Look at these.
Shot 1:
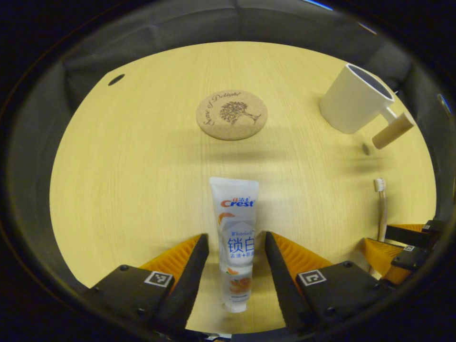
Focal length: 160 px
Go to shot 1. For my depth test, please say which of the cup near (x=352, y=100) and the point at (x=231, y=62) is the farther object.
The point at (x=231, y=62).
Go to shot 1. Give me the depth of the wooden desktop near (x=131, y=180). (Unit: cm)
17.2 cm.
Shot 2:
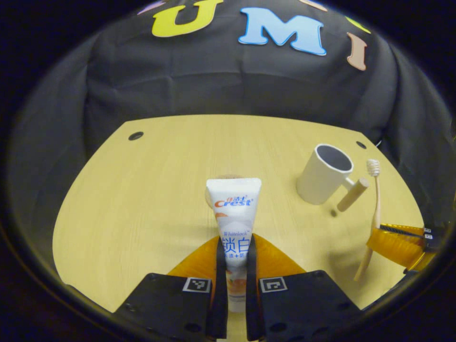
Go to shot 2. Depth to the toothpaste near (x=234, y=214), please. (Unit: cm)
9.9 cm.
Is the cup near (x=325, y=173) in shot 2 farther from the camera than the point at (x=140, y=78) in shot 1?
No.
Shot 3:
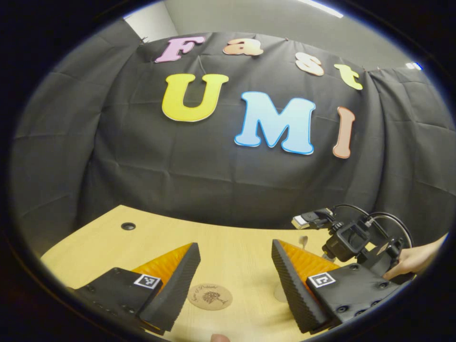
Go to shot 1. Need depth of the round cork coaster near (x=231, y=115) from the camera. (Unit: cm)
19.1 cm.
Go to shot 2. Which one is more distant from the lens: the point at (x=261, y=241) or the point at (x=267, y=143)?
The point at (x=267, y=143).
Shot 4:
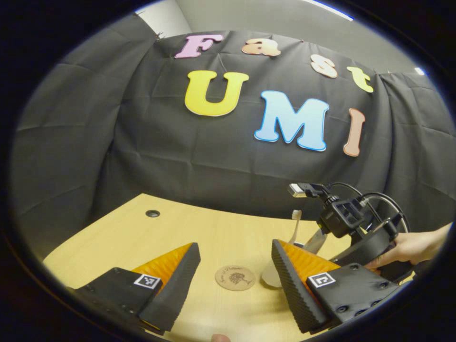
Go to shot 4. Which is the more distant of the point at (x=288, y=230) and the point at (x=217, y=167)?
The point at (x=217, y=167).
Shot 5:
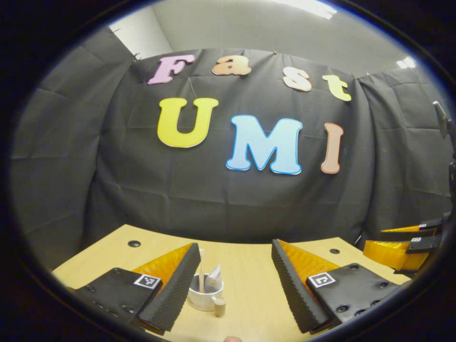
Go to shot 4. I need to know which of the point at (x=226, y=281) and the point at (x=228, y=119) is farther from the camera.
The point at (x=228, y=119).
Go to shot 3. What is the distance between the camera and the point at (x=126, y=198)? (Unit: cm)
79.3 cm.
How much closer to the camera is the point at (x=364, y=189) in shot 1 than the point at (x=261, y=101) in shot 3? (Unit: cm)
59.0 cm.
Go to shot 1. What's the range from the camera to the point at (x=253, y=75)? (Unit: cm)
22.2 cm.
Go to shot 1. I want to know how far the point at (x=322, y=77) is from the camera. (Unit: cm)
22.5 cm.
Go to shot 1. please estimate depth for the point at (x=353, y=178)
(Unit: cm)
15.5 cm.
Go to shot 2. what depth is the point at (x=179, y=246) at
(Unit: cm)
20.2 cm.
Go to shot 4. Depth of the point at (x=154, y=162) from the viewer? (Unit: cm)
86.8 cm.
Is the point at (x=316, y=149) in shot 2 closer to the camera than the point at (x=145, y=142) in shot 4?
Yes.
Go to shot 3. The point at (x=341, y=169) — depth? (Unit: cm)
72.5 cm.
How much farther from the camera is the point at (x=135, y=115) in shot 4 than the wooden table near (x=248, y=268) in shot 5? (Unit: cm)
36.3 cm.
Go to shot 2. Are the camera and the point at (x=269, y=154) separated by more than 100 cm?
No.
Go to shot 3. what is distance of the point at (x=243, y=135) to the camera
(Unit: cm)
76.8 cm.
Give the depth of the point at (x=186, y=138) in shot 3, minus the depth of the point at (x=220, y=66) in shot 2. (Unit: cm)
22.7 cm.
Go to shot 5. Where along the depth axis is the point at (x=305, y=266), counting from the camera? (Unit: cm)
8.1 cm.
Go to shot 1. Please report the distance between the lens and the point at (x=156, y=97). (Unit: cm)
21.8 cm.
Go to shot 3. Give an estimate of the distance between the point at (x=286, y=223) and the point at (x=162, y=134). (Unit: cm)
91.1 cm.
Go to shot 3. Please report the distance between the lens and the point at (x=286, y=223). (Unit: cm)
79.4 cm.
